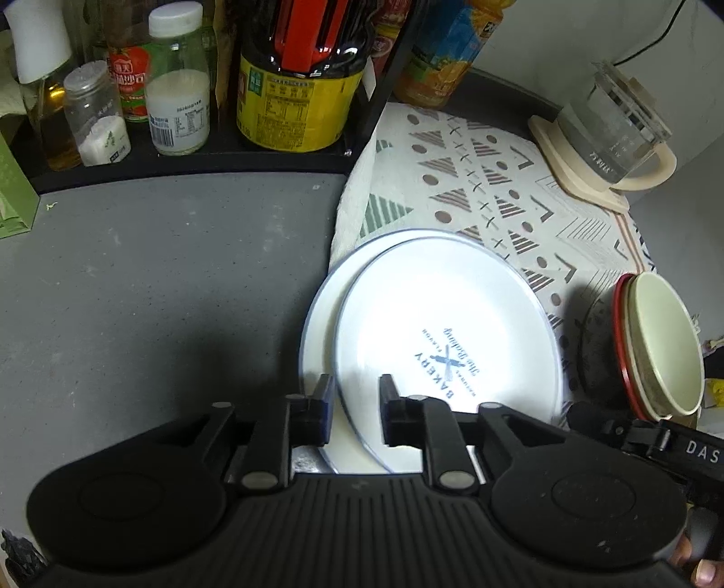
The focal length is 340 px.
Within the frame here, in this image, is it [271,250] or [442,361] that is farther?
[271,250]

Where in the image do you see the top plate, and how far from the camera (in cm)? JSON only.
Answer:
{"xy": [444, 326], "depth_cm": 21.7}

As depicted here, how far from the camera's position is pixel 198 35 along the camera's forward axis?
0.545ft

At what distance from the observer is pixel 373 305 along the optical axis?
199mm

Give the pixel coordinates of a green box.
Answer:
(14,199)

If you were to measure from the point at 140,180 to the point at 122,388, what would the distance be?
180mm

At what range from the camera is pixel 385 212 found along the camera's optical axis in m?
0.294

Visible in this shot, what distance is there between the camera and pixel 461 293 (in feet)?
0.737

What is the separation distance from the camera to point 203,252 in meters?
0.238

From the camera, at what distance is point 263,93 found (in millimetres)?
205

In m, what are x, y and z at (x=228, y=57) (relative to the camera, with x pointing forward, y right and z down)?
(0.203, -0.106, -0.199)

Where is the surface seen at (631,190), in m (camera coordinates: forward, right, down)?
(0.425, 0.480, -0.201)

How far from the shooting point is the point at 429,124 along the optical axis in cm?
36.5

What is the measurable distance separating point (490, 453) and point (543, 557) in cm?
4.3

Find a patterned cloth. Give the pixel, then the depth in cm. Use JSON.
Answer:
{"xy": [475, 181], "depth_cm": 35.2}

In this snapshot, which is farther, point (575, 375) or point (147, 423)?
point (575, 375)

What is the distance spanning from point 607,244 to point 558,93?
296mm

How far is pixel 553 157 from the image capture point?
0.415 meters

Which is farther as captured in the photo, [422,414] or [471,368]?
[471,368]

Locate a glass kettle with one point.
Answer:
[607, 122]

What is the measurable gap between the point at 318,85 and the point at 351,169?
100 mm
